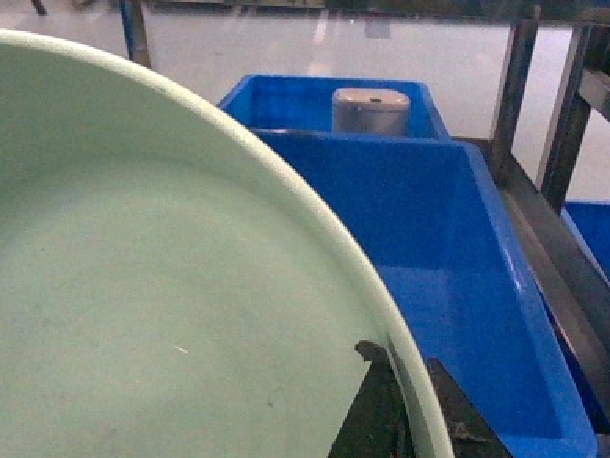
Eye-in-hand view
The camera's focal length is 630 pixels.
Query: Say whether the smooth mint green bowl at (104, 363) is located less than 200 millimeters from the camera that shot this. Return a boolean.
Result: True
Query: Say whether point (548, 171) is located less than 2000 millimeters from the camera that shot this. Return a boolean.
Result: True
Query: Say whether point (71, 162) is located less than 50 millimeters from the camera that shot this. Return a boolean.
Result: False
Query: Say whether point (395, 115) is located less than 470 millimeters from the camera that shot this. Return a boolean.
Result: False
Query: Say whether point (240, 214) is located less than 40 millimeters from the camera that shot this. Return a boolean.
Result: False
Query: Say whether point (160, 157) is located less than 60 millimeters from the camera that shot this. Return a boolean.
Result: False
